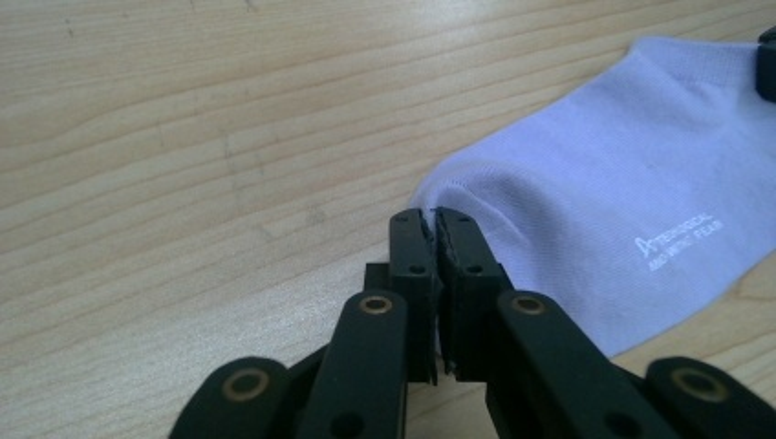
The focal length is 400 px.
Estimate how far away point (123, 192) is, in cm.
11.9
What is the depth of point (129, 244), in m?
0.113
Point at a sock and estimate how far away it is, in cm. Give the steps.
Location: (615, 191)
Edge pixels: (566, 97), (696, 309)
Apparent size = √((696 - 566)² + (309 - 97)²) = 249 px
Real size ≈ 8.2 cm
Distance = focal length × real size / apparent size = 400 × 8.2 / 249 = 13.2 cm
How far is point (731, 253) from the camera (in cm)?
11.6
